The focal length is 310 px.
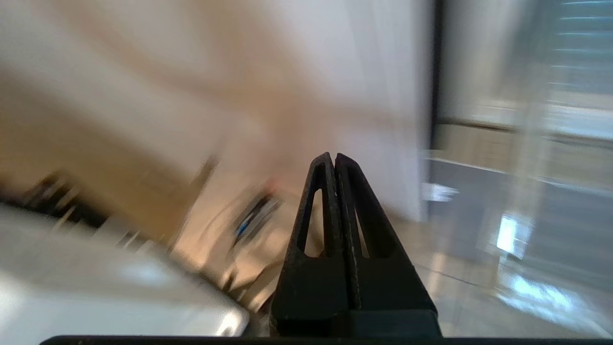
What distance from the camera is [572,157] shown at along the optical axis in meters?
0.392

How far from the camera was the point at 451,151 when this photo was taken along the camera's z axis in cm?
44.3

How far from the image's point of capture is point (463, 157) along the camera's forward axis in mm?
436

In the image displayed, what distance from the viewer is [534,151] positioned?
16.11 inches
